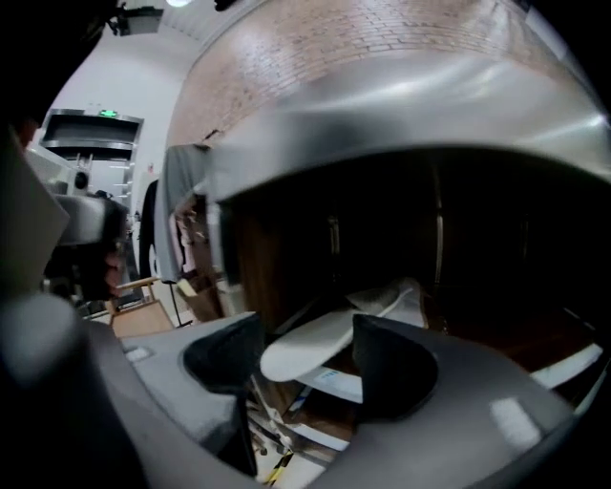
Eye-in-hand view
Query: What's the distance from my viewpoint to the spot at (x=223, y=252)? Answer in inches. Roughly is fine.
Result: It's about 6 inches away.
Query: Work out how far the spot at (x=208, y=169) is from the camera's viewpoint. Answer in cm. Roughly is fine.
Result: I'd estimate 16 centimeters.
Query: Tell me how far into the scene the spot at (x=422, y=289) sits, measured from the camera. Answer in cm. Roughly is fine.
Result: The camera is 29 centimeters from the spot at (x=422, y=289).
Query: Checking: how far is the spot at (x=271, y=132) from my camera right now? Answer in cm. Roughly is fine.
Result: Close to 10 centimeters.
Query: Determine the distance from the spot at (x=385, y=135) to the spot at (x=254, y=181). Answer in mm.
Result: 104 millimeters or so.
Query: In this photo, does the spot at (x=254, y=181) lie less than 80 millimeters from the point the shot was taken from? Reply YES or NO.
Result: NO
